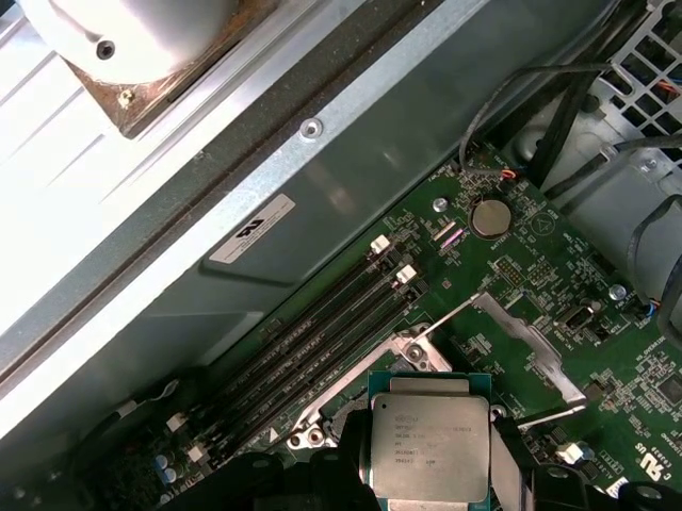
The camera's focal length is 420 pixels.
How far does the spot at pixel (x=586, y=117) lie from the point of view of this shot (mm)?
Around 239 millimeters.
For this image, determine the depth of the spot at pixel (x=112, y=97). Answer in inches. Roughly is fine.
11 inches or so.
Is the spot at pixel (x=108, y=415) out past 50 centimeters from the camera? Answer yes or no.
no
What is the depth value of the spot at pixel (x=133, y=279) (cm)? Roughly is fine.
9 centimeters.
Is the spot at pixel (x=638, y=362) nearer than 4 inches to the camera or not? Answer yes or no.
no
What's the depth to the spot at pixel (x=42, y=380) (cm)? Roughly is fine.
Estimated at 10 centimeters.
